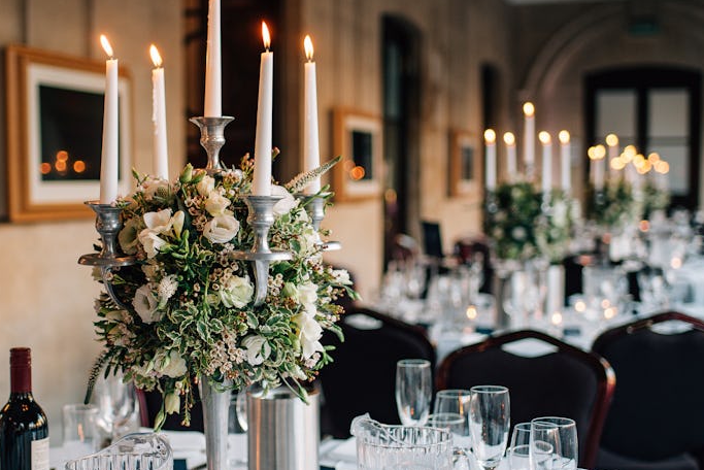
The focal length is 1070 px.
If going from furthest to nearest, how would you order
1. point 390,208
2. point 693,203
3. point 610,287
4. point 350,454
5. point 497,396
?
1. point 693,203
2. point 390,208
3. point 610,287
4. point 350,454
5. point 497,396

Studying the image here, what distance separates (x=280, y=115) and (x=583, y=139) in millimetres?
9291

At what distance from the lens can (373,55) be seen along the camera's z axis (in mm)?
10179

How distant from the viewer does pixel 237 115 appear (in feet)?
26.7

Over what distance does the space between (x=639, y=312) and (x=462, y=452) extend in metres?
3.81

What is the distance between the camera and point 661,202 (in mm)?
10528

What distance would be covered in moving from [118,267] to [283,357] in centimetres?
32

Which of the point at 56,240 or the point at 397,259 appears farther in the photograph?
the point at 397,259

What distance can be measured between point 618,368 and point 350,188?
5.78 m

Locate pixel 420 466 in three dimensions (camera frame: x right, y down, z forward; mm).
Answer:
(98, 336, 1547)

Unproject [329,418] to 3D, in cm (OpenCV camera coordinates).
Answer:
(-9, 69, 402)

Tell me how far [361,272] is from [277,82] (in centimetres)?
206

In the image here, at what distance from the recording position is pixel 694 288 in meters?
7.71

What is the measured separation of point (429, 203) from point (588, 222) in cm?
244

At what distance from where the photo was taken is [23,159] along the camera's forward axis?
4.88 metres

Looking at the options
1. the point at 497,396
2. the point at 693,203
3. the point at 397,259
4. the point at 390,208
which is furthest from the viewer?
the point at 693,203

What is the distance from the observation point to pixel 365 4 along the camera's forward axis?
32.6 feet

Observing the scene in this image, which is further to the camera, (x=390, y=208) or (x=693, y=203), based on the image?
(x=693, y=203)

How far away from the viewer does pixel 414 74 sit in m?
12.1

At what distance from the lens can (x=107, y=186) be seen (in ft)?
5.79

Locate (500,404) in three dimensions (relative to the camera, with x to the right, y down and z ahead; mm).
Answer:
(295, 338, 2139)

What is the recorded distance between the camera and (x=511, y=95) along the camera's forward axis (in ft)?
54.5

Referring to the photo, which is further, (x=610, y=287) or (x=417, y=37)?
(x=417, y=37)
